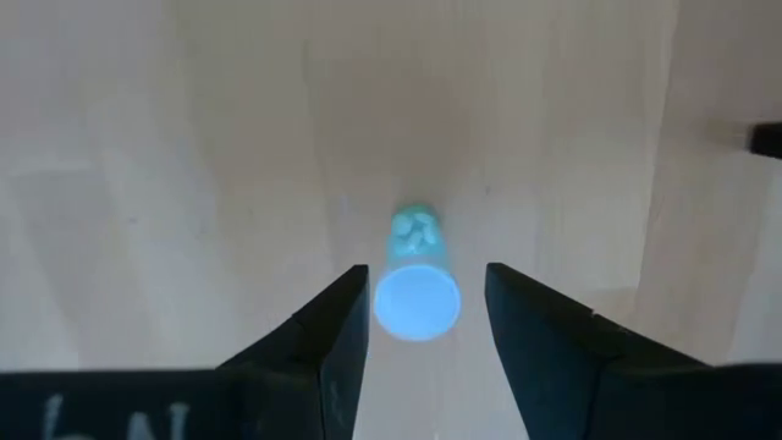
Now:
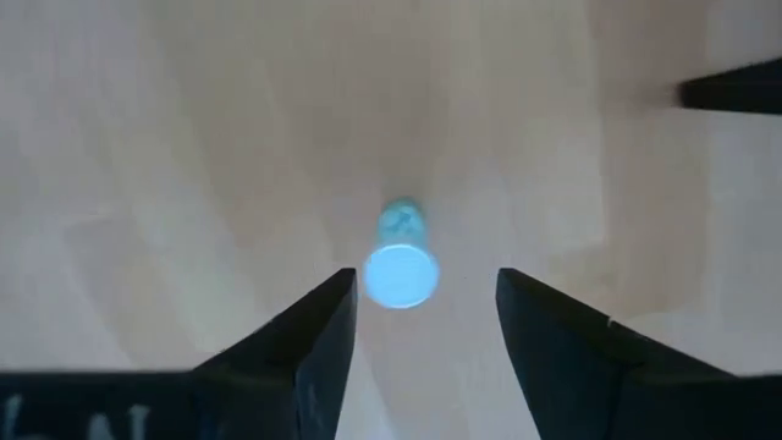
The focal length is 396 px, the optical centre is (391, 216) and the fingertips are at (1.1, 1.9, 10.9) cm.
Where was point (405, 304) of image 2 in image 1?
[416, 337]
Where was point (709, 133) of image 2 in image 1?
[769, 185]
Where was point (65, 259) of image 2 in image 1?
[11, 212]
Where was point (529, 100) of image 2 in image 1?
[584, 117]
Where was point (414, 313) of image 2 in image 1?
[424, 348]
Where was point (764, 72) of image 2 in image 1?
out of view
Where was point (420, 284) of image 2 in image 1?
[439, 315]
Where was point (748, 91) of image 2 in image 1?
out of view
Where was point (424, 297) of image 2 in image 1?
[439, 332]
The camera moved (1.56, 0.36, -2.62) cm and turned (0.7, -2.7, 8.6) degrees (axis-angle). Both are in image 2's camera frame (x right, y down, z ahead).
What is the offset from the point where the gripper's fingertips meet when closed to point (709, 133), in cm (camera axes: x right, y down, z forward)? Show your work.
In image 1: (769, 185)
Lens distortion: small
Corrected for the turn = (769, 185) rotated by (-0.7, 2.7, -8.6) degrees = (796, 128)
Parallax in x = 796 - 709 = 87 px
Pixels from centre = 796 - 391 = 405 px
Depth = (focal length * move right - pixels from centre * move ahead) / parallax = (396 * 1.56 - 405 * (-2.62)) / 87 = (617.76 - (-1061.1)) / 87 = 1678.86 / 87 = 19.3 cm
Right of the camera: about 15.8 cm
Down from the camera: about -4.1 cm
Offset = (right, down, depth) - fingertips = (15.8, -4.1, 19.3) - (1.1, 1.9, 10.9) = (14.7, -6.0, 8.4) cm
Between the fingers? no
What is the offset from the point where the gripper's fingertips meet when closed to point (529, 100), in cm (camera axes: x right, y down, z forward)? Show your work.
In image 1: (584, 117)
Lens distortion: small
Corrected for the turn = (584, 117) rotated by (-0.7, 2.7, -8.6) degrees = (590, 90)
Parallax in x = 590 - 529 = 61 px
Pixels from centre = 590 - 391 = 199 px
Depth = (focal length * move right - pixels from centre * move ahead) / parallax = (396 * 1.56 - 199 * (-2.62)) / 61 = (617.76 - (-521.38)) / 61 = 1139.14 / 61 = 18.7 cm
Right of the camera = (x - centre x) * depth / focal length = (529 - 391) * 18.7 / 396 = 6.5 cm
Down from the camera = (y - centre y) * depth / focal length = (100 - 216) * 18.7 / 396 = -5.5 cm
Offset = (right, down, depth) - fingertips = (6.5, -5.5, 18.7) - (1.1, 1.9, 10.9) = (5.4, -7.4, 7.8) cm
Between the fingers? no
